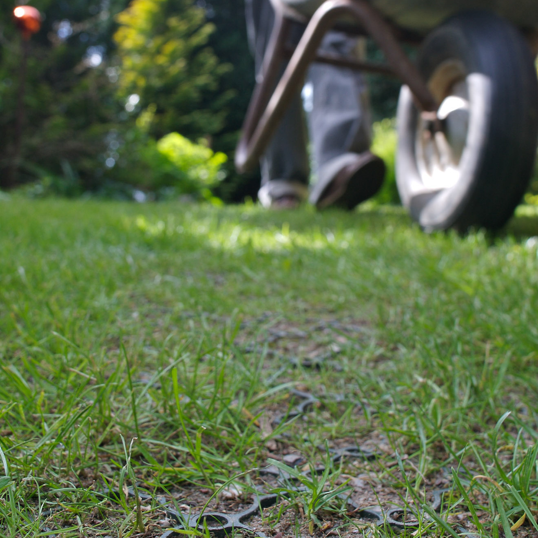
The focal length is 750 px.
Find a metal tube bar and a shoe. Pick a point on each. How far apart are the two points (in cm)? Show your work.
Metal tube bar: pixel (350, 63), depth ≈ 145.3 cm
Shoe: pixel (351, 182), depth ≈ 158.9 cm
Difference in the image plane ≈ 21.6 cm
Depth difference = 158.9 - 145.3 = 13.6 cm
Distance = √(difference in the image plane² + depth difference²) = √(21.6² + 13.6²) = 25.5 cm
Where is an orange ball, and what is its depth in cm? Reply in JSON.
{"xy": [27, 20], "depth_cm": 245.2}
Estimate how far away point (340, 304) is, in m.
1.05
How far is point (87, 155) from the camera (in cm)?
303.0
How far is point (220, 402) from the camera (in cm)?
85.5
